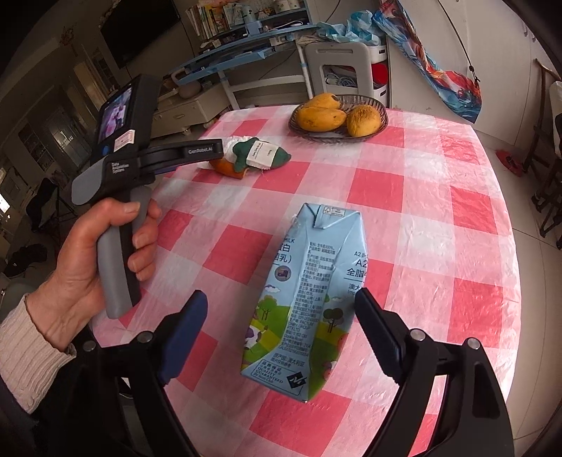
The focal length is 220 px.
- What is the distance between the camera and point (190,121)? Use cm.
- About 133.5cm.
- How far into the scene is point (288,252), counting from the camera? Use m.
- About 0.136m.
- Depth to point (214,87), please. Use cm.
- About 117.7cm.
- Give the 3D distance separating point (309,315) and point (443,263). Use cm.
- About 12.1cm.
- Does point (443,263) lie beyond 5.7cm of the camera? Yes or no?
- Yes.
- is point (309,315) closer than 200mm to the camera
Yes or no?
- Yes.
